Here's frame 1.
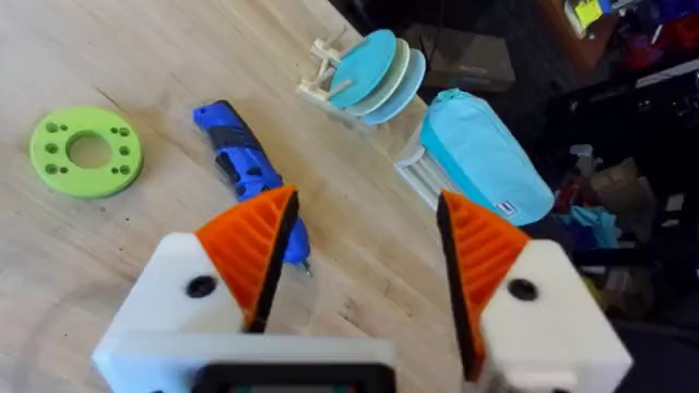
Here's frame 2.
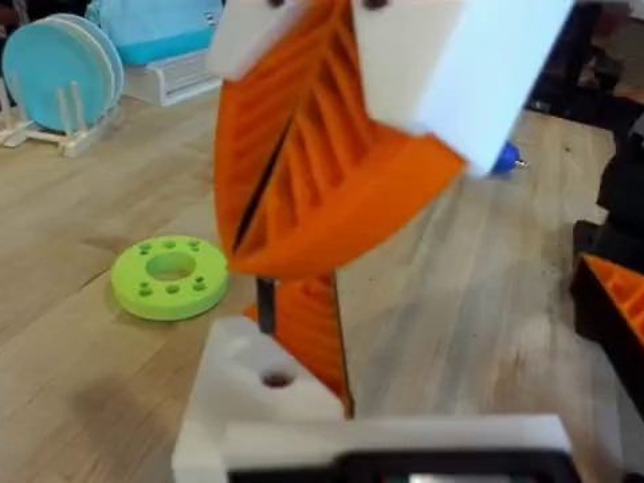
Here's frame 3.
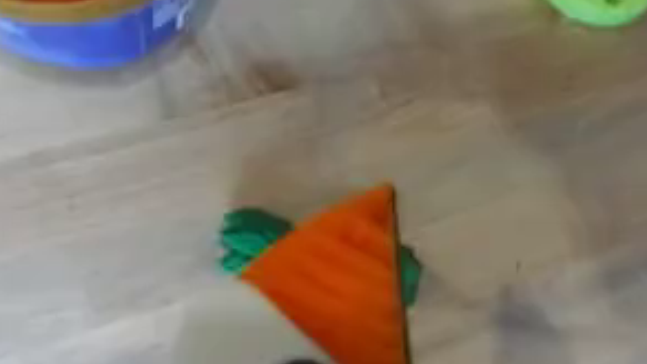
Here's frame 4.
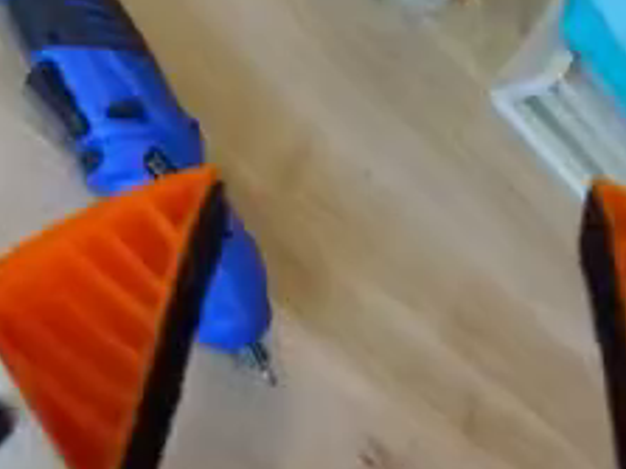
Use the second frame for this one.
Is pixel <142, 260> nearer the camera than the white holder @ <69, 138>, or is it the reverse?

pixel <142, 260>

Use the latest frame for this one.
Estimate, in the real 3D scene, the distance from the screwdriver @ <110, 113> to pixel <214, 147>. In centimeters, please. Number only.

7.2

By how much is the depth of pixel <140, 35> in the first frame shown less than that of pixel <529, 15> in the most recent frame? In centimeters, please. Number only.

16.7

